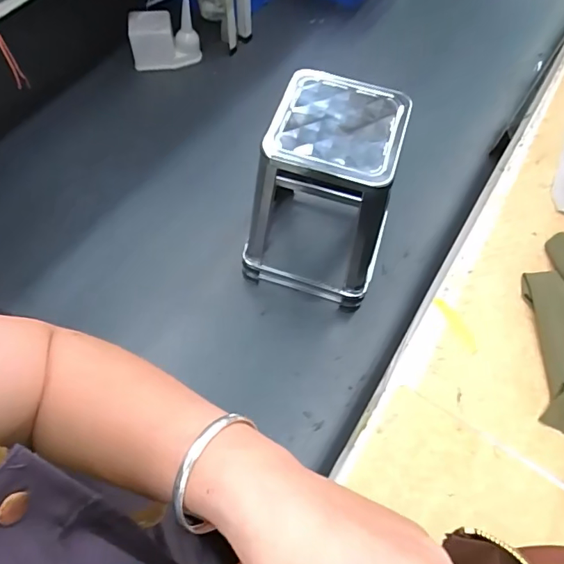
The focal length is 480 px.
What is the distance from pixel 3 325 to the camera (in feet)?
0.948

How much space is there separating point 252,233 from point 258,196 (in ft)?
0.515

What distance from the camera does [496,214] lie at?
648 mm

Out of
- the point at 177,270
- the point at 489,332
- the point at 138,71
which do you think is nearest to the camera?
the point at 489,332

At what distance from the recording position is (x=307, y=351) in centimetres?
137.2

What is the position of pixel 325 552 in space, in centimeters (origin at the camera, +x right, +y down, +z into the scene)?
(1.7, 10.7, 19.2)

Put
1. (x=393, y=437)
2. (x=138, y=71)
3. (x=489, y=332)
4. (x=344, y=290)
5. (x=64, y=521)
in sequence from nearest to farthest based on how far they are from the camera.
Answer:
(x=64, y=521) < (x=393, y=437) < (x=489, y=332) < (x=344, y=290) < (x=138, y=71)

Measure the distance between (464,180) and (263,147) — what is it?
1.070m

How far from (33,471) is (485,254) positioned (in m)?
0.575

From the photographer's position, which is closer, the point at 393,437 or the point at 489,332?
the point at 393,437

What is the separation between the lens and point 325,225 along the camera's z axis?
1.528 m

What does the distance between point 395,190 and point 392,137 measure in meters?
0.791

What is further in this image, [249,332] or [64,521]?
[249,332]

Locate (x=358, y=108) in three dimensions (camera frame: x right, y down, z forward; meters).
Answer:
(0.168, -0.382, 1.029)

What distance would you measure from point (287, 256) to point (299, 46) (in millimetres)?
1098

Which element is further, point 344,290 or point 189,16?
point 189,16

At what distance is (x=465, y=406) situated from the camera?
0.538 m

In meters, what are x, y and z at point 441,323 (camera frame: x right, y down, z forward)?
(0.195, 0.050, 0.582)

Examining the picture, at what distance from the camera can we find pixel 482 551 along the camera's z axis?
0.797ft

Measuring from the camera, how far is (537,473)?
1.678 feet

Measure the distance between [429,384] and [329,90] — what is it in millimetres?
744

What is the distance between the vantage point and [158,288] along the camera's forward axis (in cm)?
154.7

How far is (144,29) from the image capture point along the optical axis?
65.38 inches
